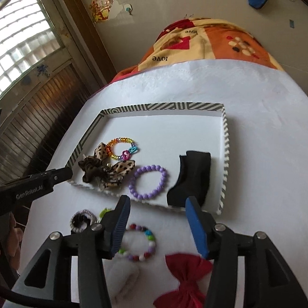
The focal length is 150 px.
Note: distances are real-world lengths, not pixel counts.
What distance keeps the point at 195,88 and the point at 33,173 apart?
0.617 m

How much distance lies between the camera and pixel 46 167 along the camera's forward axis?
46.5cm

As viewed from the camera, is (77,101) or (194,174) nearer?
(194,174)

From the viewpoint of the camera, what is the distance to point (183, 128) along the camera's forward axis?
30.2 centimetres

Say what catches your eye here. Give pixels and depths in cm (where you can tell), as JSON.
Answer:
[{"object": "patterned blanket", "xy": [198, 40], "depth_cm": 38.8}, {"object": "hair ties", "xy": [80, 220]}, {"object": "red bow", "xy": [187, 272], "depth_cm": 13.5}, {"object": "purple bead bracelet", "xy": [137, 192]}, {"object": "multicoloured bead bracelet", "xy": [150, 237]}, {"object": "leopard-print bow", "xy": [109, 171], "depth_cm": 26.8}]

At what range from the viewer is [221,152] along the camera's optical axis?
24.0 centimetres

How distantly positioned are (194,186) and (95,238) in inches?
5.46

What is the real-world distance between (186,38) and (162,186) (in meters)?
0.574

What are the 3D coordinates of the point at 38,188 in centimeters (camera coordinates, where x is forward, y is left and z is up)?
(10.4, 11.2, -3.2)

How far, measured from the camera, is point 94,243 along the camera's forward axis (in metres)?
0.060

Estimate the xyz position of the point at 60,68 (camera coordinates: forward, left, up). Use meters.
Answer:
(0.456, 0.412, 0.381)

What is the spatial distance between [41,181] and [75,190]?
0.197 metres

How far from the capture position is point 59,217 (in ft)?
0.840

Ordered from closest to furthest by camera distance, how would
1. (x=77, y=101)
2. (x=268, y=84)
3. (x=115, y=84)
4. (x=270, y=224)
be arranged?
(x=270, y=224) → (x=268, y=84) → (x=115, y=84) → (x=77, y=101)

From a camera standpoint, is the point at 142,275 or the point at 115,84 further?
the point at 115,84

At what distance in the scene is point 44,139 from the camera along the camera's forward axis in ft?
1.491

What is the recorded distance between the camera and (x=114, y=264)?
0.487ft

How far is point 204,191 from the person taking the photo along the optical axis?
0.179 m
